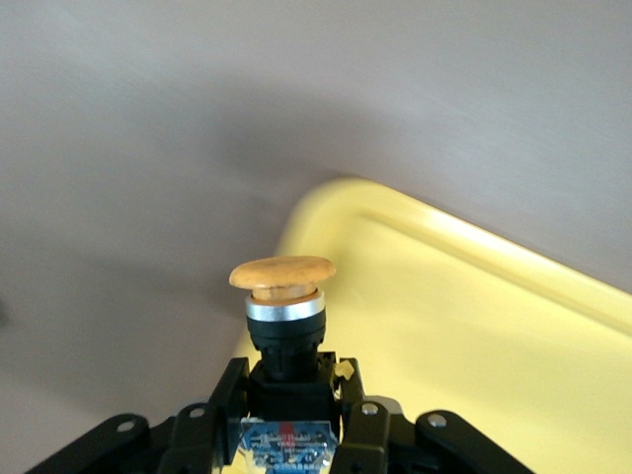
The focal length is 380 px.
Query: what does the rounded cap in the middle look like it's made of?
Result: It looks like wood.
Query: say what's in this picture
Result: A black gripper in the foreground with a wooden-topped black piece at its center, in front of a yellow tray on a grey surface.
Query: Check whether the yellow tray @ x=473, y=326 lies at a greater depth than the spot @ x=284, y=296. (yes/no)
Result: yes
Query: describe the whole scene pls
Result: The black gripper's arms spread out along the bottom, with a blue circuit-board-like part between them and a black piece with a silver ring and wooden cap above it. A yellow tray with a rounded corner and raised rim fills much of the right side, a bit blurry. The rest is a plain grey surface with some soft shadows.
